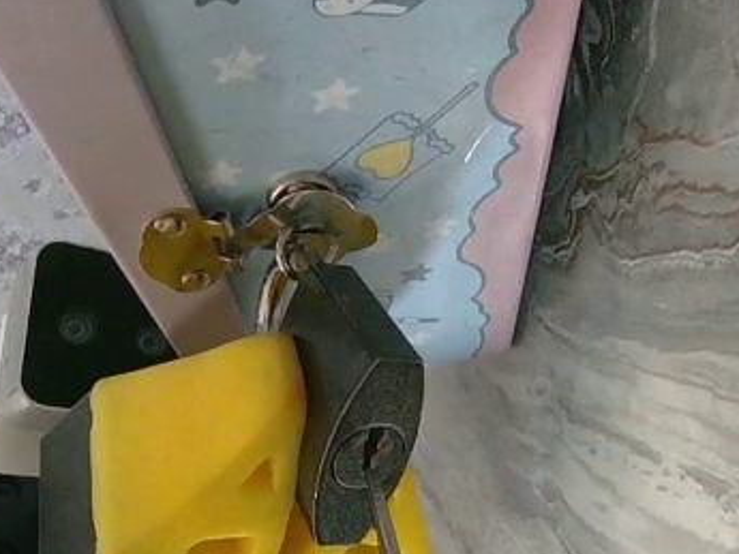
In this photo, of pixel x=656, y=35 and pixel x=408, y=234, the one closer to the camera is pixel x=656, y=35.
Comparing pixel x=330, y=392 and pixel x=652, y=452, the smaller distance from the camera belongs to pixel x=330, y=392.
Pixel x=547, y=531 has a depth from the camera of 8.2 in.
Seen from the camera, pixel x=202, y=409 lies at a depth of 4.8 in.
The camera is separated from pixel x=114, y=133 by 4.6 in.
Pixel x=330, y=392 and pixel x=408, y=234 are 1.9 in apart.
